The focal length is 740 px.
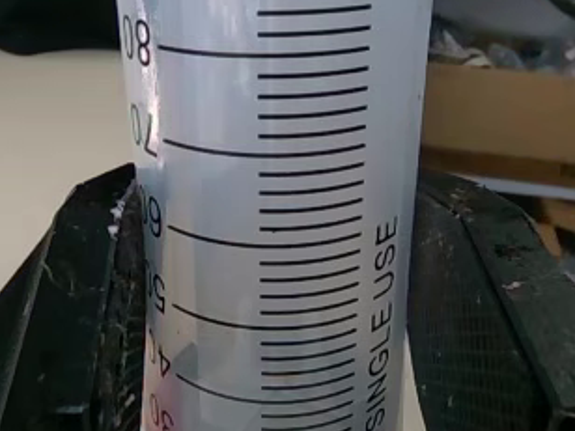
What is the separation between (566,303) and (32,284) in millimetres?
49

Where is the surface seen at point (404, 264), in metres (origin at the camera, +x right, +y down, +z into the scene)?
(0.013, 0.005, 0.088)

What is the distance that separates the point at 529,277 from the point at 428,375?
0.068ft

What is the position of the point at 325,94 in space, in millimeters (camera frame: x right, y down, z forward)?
(4, -12, 73)

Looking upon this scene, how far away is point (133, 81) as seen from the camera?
0.264 feet

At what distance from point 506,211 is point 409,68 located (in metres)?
0.018

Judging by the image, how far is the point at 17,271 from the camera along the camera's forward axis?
7.1 centimetres

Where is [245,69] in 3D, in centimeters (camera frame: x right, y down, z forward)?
(-0.4, -1.4, 7.1)

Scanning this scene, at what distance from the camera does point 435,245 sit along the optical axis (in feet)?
0.273

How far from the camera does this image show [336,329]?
85 mm

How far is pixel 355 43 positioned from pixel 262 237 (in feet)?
0.074

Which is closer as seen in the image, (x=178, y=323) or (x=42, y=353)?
(x=42, y=353)

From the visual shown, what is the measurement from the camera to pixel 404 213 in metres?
0.085

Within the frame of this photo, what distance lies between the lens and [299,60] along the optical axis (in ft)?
0.232

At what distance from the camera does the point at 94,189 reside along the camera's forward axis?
83 millimetres

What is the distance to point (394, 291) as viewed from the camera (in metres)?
0.088

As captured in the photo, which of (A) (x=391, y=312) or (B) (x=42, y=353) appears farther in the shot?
(A) (x=391, y=312)

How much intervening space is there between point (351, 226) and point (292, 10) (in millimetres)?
24

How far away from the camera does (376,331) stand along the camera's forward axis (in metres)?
0.088

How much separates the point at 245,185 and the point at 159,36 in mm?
18
